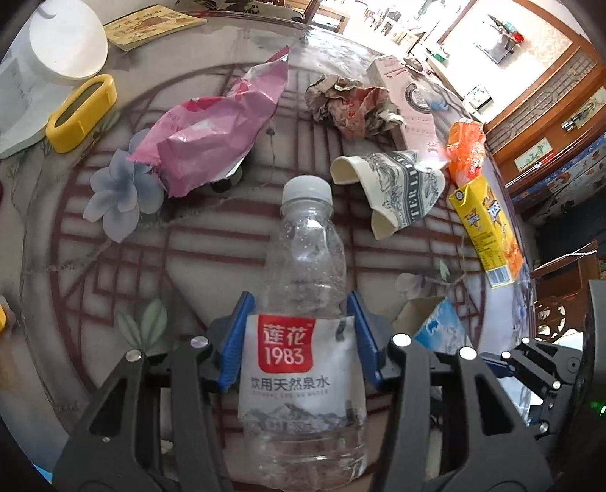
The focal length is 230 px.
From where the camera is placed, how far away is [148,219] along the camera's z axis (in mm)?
130

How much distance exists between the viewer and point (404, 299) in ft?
0.554

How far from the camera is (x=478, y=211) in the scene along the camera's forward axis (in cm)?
20.5

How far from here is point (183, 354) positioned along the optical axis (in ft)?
0.218

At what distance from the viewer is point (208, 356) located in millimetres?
71

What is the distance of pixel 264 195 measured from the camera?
0.532 feet

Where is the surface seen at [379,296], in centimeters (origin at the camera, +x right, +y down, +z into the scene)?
(5.8, 4.3, 16.3)

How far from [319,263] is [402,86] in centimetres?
24.3

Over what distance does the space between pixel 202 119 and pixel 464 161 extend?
0.951 ft

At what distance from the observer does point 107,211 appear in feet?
0.394

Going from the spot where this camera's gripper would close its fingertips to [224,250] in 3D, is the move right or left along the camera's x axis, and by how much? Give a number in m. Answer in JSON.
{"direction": "left", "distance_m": 0.048}

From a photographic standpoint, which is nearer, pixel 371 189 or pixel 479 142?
pixel 371 189

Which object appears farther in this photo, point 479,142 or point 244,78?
point 479,142

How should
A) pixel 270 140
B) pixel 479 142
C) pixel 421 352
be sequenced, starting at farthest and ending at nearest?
1. pixel 479 142
2. pixel 270 140
3. pixel 421 352

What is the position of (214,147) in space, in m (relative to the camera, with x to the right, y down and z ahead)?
(-0.053, -0.055, 0.129)

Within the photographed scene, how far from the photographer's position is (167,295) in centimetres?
11.9

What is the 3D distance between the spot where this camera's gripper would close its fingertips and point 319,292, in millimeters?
38

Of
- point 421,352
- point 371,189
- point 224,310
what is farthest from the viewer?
point 371,189

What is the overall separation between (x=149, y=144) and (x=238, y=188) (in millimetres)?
71

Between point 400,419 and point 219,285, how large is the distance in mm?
118

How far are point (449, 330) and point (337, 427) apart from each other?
10.6cm

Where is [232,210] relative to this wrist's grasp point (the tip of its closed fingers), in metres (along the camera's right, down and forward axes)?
(-0.046, -0.053, 0.020)

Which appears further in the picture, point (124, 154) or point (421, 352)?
point (124, 154)

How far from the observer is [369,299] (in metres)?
0.159

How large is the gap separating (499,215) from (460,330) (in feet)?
0.583

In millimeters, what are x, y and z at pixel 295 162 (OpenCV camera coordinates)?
(-5, -60, 181)

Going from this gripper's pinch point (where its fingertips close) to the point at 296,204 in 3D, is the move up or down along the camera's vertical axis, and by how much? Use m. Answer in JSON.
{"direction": "up", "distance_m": 0.054}
